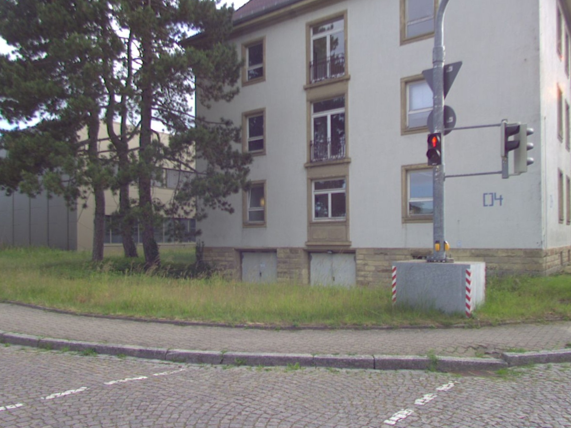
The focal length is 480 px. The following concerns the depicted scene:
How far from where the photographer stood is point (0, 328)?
27.1ft

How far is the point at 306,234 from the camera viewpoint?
2193cm

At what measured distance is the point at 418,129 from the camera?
1908 centimetres

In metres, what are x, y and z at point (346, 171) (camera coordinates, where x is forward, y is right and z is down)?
(20.89, 2.61, -1.78)

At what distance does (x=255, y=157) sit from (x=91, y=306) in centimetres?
1493

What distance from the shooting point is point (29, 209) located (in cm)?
3697

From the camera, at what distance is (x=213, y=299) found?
9.08 m

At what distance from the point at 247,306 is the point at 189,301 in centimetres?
118

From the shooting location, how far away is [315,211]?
72.3 ft

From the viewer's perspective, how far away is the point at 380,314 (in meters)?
8.47

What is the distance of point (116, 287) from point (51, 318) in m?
2.07

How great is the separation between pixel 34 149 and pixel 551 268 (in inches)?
747

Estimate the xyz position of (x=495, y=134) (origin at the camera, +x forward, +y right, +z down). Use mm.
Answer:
(17444, 7478, -2753)

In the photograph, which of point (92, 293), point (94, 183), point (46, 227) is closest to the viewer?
point (92, 293)

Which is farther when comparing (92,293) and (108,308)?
(92,293)

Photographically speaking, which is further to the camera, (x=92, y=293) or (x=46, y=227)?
(x=46, y=227)

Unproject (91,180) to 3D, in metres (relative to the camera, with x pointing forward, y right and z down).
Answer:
(16.82, -6.89, -1.15)

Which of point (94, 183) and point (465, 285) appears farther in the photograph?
point (94, 183)

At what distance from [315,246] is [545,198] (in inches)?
362

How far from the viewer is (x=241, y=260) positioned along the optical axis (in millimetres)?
24684

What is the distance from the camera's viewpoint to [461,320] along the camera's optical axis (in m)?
8.19

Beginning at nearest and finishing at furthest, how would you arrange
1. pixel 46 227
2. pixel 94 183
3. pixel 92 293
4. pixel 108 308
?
pixel 108 308, pixel 92 293, pixel 94 183, pixel 46 227

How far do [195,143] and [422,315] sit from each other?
1226 cm
